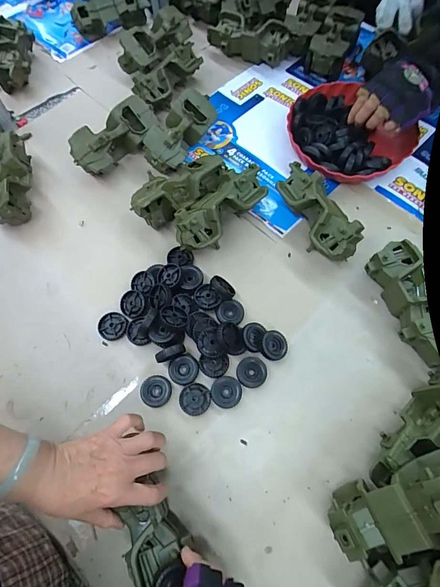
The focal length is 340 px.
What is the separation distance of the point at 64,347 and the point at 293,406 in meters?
0.36

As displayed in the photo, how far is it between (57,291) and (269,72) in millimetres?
708

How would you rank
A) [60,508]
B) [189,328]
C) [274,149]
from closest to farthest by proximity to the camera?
[60,508]
[189,328]
[274,149]

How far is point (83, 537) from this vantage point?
43.8 cm

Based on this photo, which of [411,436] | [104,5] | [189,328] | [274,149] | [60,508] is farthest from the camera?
[104,5]

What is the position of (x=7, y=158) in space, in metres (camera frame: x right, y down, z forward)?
(-0.386, -0.246, 0.626)

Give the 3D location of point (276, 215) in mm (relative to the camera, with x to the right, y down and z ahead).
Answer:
(107, -148, 656)

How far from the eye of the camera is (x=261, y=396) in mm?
501

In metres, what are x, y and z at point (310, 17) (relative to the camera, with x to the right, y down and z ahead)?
(0.215, -0.653, 0.815)

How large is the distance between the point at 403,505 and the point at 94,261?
547mm

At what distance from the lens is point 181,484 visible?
0.46 metres

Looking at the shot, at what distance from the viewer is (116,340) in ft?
1.77

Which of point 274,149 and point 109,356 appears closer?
point 109,356

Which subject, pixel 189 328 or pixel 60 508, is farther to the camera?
pixel 189 328

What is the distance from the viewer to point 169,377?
51.2cm

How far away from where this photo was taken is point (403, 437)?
0.41 meters

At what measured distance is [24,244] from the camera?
2.043 feet

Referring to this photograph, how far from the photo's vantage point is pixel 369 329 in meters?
0.55

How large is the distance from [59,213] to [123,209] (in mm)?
125

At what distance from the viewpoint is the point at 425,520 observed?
0.35m

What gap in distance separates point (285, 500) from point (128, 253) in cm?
44.0

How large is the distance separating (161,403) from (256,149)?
0.56 metres
